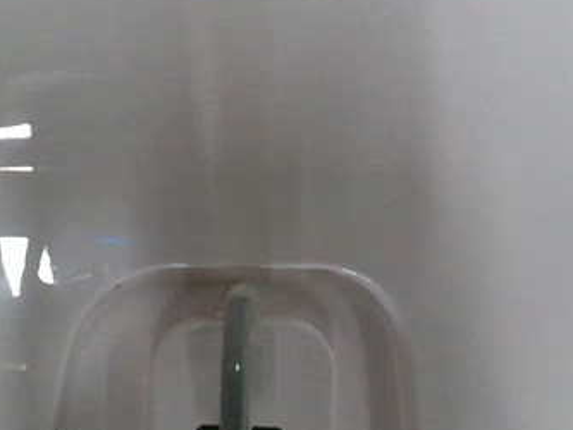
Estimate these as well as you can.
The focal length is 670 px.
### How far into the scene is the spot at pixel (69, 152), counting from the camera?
18.6cm

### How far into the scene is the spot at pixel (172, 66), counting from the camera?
18.4cm

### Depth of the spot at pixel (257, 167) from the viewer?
19.5cm

